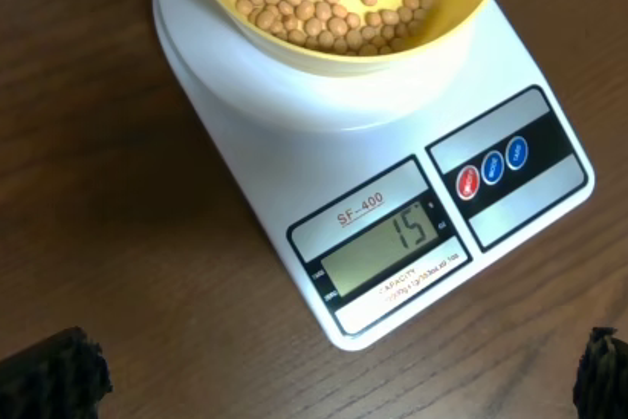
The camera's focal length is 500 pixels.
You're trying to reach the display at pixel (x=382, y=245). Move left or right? right
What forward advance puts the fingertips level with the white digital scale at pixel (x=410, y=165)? 5.3in
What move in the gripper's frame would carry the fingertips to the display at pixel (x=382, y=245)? 0.7in right, 1.8in down and 4.5in forward
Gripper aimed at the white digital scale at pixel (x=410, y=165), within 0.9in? no
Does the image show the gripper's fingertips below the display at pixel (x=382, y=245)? yes
